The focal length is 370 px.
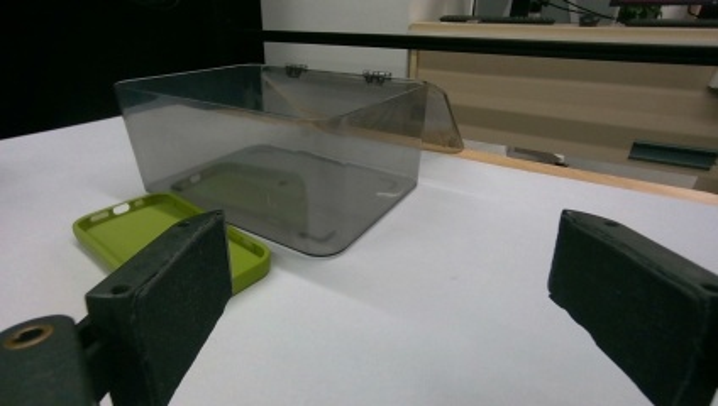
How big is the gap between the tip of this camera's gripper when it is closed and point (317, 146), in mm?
115

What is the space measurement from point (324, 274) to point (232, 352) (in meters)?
0.07

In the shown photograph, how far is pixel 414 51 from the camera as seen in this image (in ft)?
4.68

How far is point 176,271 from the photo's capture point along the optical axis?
0.07 m

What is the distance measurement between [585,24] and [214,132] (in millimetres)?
1366

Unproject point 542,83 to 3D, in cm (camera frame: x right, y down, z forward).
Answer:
(63.4, -40.8, 125.5)

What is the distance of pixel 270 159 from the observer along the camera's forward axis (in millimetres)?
235

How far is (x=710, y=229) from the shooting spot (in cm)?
29.4

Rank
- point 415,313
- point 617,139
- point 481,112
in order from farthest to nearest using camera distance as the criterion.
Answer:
point 481,112
point 617,139
point 415,313

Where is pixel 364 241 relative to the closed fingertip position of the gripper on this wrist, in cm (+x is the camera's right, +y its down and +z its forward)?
(-0.4, 2.2, 16.2)

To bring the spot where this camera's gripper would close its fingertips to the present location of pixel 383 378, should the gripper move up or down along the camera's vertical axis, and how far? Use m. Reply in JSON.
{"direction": "down", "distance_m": 0.075}

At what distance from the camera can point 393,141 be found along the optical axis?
28.1 centimetres

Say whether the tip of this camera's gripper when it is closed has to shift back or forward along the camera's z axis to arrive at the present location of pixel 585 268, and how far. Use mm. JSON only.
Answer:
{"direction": "back", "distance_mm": 29}

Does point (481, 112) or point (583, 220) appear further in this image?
point (481, 112)

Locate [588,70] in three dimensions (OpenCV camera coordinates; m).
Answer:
(0.740, -0.426, 1.172)

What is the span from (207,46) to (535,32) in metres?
1.24

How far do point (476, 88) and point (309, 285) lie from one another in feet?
4.36

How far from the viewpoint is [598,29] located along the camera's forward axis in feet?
3.62

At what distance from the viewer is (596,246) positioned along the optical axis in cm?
8.0

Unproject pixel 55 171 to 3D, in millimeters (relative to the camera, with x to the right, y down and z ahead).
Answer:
(-323, -33, 388)

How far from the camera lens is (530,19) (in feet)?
4.50

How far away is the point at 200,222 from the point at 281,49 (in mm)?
1821

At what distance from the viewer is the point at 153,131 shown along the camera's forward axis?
11.61 inches

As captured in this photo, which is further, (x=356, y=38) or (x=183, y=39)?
(x=183, y=39)

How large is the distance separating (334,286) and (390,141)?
11.7 cm

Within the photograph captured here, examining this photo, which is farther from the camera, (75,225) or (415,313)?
(75,225)

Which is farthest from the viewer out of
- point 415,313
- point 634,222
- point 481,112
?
point 481,112
